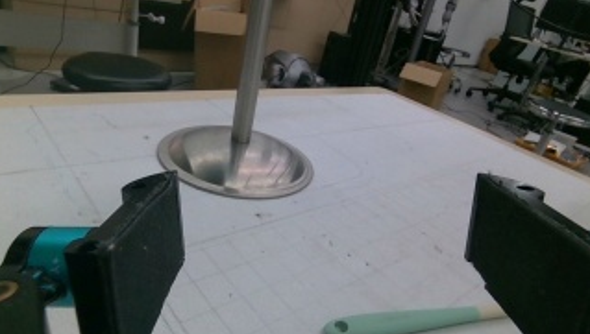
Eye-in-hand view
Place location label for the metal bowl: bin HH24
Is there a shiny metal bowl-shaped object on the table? Yes, a shiny metal bowl-shaped object is on the table.
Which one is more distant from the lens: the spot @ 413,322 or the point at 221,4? The point at 221,4
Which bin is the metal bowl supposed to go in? The metal bowl should go in bin HH24.
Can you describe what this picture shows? Two black gripper fingers frame a white tabletop with a round metal dish, an upright metal pole and a pale green handle on it, with boxes and chairs in the room behind.
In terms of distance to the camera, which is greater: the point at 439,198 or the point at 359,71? The point at 359,71
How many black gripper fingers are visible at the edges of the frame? Two fingers
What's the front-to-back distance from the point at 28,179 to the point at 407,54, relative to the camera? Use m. 3.42 metres
